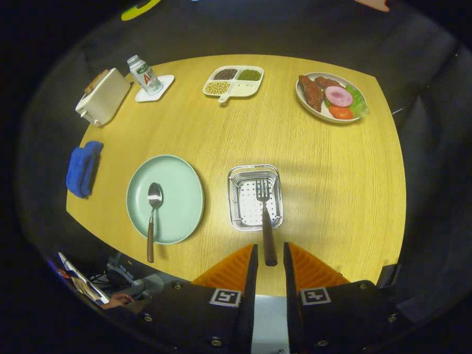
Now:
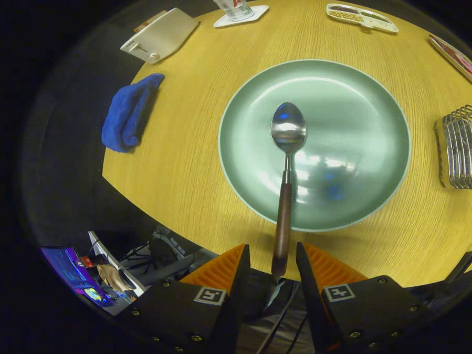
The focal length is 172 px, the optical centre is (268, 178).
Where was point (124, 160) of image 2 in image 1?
[82, 204]
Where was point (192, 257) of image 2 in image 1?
[143, 284]
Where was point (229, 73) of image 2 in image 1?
[135, 154]
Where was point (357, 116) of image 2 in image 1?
[185, 186]
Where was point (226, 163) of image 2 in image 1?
[131, 212]
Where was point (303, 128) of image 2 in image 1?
[159, 195]
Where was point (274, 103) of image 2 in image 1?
[150, 182]
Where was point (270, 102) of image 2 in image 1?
[149, 180]
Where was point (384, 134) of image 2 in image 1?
[197, 195]
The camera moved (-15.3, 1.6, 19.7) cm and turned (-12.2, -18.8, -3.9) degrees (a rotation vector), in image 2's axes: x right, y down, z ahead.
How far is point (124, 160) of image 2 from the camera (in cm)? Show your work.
In image 1: (82, 204)
Lens distortion: too large to triangulate
Depth ≈ 30.7 cm
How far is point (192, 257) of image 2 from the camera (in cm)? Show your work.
In image 1: (143, 284)
Lens distortion: too large to triangulate
Depth ≈ 114.4 cm
